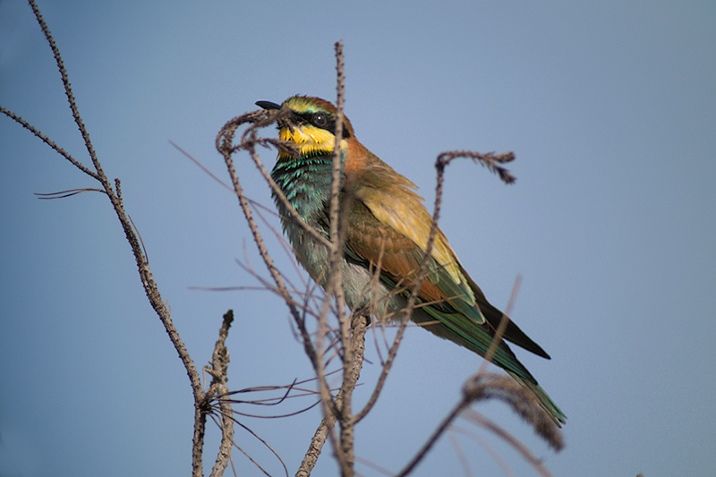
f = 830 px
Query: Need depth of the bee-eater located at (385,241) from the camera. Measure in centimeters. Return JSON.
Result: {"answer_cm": 46.3}
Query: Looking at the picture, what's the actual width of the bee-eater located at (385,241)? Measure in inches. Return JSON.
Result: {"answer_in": 3.0}
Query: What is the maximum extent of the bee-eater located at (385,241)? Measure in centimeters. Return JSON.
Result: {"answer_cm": 25.0}
